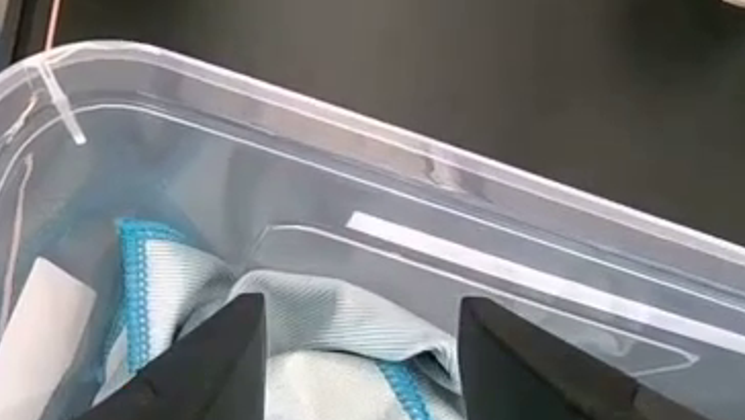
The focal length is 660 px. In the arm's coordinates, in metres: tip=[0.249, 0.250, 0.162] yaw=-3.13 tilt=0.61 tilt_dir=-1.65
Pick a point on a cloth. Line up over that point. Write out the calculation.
Cloth: pixel (346, 365)
Spot straight below the gripper: (326, 341)
Error right in the picture ≈ 0.006 m
Error up in the picture ≈ -0.006 m
Picture right, in the arm's axes = (cos(yaw), sin(yaw)) = (cos(-3.13), sin(-3.13)) = (-1.000, -0.012)
Picture up, in the arm's axes = (-sin(yaw), cos(yaw)) = (0.012, -1.000)
Move = error right * picture right + error up * picture up = 0.006 * (-1.000, -0.012) + (-0.006) * (0.012, -1.000) = (-0.006, 0.006) m
Target = tip + move = (0.249, 0.250) + (-0.006, 0.006) = (0.243, 0.256) m
Distance to move = sqrt((-0.006)^2 + 0.006^2) = 0.008 m
Lined up before moving (within 0.02 m)? 0.008 < 0.02, so yes
